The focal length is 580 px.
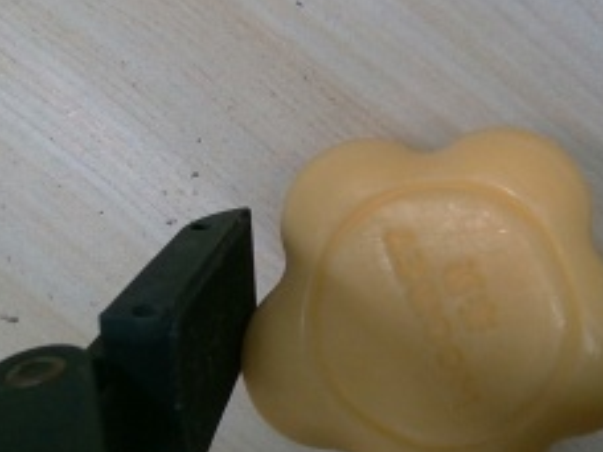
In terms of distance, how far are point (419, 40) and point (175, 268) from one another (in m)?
0.07

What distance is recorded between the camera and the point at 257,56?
4.84 inches

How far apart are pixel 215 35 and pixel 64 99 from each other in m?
0.04

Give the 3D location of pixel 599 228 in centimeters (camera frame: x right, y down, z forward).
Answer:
(6.1, 0.1, 11.1)

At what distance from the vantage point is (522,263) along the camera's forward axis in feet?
0.23

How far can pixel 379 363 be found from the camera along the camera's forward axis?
0.247 ft

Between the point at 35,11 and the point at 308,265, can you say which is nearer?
the point at 308,265

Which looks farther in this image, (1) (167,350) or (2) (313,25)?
(2) (313,25)

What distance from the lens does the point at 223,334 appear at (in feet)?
0.27

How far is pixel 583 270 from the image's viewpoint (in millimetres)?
72

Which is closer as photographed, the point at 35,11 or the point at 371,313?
the point at 371,313

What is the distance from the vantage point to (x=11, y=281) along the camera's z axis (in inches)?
5.60

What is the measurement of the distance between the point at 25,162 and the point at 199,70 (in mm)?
45

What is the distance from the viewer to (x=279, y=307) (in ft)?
0.27

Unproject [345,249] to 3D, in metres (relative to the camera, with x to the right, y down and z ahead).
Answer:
(0.006, 0.003, 0.076)

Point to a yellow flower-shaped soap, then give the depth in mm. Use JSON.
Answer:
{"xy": [445, 318], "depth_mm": 73}

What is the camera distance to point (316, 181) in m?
0.08

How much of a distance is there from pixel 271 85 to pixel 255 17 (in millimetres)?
15
